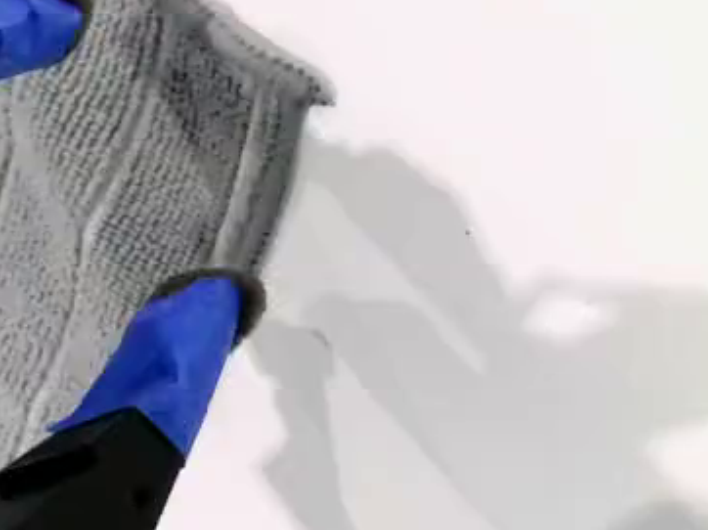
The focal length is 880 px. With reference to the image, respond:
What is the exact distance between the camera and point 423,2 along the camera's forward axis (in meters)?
0.132

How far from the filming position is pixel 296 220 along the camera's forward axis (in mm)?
150

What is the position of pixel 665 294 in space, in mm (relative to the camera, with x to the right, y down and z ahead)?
(44, 4, 130)

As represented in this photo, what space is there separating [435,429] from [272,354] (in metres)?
0.031

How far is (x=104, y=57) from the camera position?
15.5cm

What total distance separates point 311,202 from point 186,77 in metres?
0.031

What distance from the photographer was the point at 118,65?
154mm

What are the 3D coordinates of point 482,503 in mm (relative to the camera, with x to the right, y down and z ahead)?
(21, 39, 152)

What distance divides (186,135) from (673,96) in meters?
0.079

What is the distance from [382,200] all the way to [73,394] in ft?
0.251

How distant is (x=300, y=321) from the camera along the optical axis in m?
0.156

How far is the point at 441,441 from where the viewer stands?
6.00 inches

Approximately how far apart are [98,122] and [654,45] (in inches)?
3.74

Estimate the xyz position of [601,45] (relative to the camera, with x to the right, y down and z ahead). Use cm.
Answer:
(3.4, -3.1, 12.4)

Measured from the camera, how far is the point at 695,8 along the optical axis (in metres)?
0.118

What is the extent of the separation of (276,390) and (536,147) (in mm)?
65

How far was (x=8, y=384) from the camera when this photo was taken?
0.180m

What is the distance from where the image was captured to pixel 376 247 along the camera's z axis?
0.147 m
